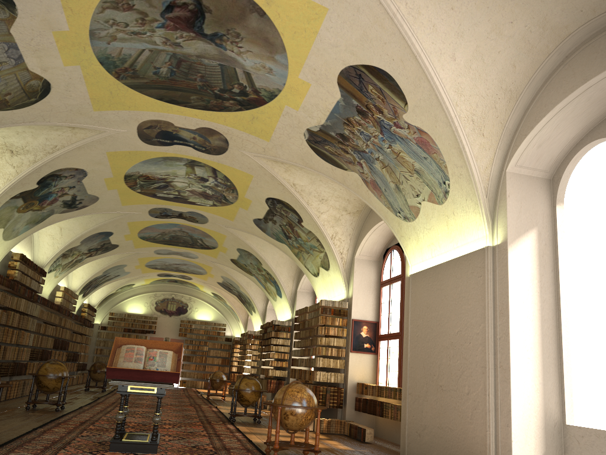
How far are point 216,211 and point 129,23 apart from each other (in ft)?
36.4

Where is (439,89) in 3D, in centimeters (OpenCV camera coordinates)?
(222, -241, 855)

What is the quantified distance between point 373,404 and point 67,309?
1961cm

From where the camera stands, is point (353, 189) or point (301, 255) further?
point (301, 255)

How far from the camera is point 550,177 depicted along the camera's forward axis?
927 centimetres

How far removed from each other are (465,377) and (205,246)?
18.8 m

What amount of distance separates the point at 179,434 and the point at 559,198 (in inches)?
370

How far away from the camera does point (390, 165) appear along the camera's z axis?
36.4 feet

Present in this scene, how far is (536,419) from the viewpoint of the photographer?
8169 millimetres

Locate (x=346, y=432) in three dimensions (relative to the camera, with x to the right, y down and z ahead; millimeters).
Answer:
(1217, 5429, 14684)

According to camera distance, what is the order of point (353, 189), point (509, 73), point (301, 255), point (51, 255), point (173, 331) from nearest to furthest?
point (509, 73) < point (353, 189) < point (301, 255) < point (51, 255) < point (173, 331)

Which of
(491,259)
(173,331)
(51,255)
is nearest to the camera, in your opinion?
(491,259)

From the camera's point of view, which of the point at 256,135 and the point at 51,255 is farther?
the point at 51,255

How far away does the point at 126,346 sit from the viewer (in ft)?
31.5

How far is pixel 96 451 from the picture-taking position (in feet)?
29.5

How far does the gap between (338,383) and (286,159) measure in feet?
23.2

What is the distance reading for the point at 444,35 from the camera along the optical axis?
26.3 ft

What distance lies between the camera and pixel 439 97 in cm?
865

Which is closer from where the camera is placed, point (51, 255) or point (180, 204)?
point (180, 204)

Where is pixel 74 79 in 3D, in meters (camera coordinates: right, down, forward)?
(-4.78, -3.30, 10.96)

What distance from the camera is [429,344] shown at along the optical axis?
10768mm

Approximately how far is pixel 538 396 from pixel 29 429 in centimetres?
1003

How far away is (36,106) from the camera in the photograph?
11524mm
